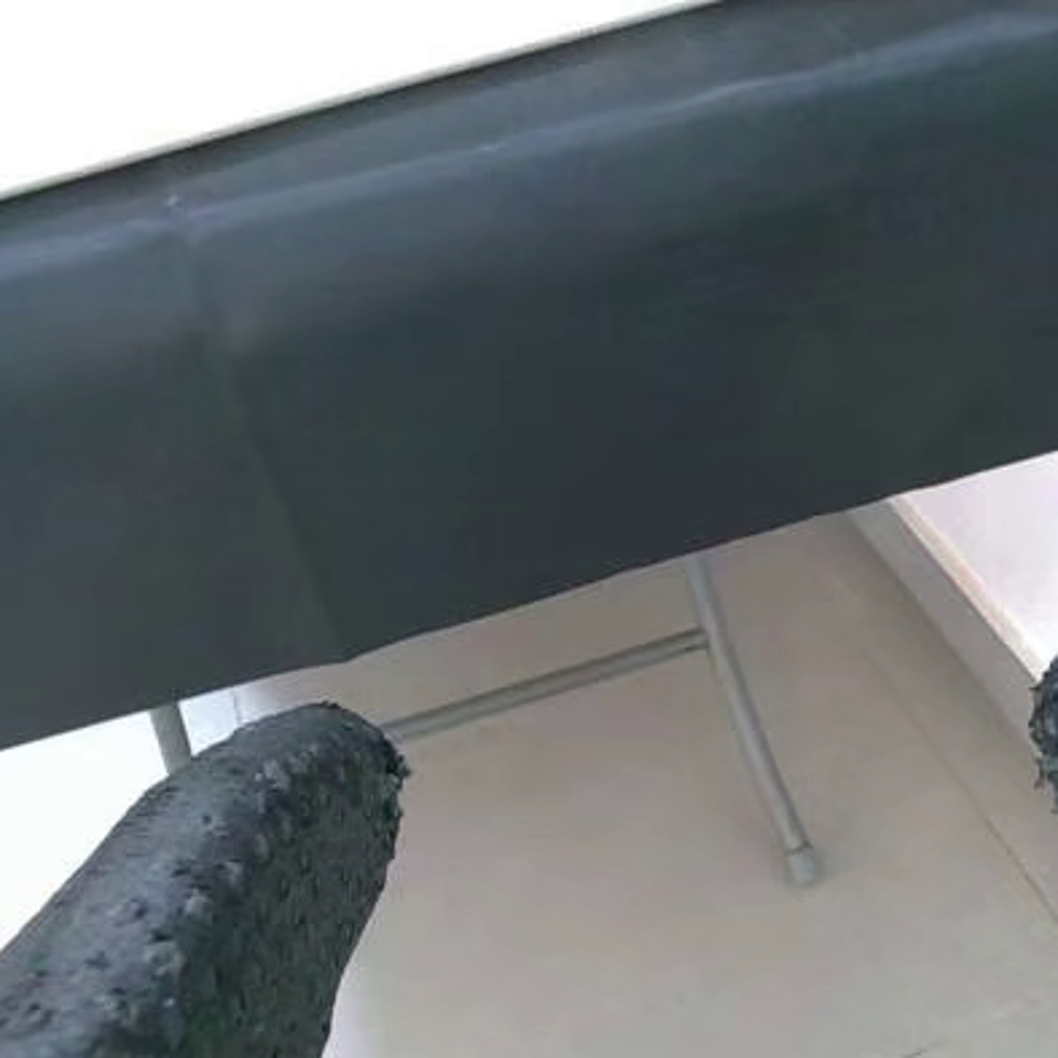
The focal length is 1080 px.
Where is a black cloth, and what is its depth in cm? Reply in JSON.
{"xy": [323, 388], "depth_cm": 28.2}
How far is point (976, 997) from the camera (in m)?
0.876
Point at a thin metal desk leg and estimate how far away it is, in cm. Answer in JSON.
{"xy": [798, 852], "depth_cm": 95.2}
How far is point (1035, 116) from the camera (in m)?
0.283
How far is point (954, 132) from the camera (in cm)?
27.9
